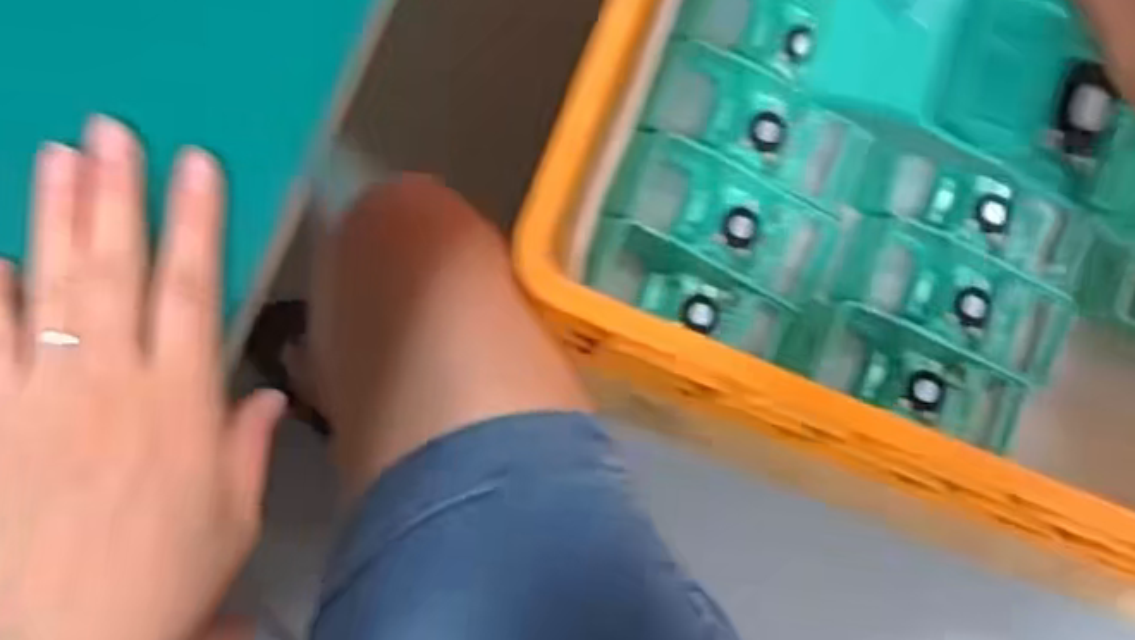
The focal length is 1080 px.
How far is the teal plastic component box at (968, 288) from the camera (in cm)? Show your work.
Endpoints: (847, 246), (1063, 340)
Real size ≈ 19.5 cm
Apparent size = √((1063 - 847)² + (340 - 246)²) = 236 px
Distance = focal length · real size / apparent size = 1080 · 19.5 / 236 = 89.2 cm
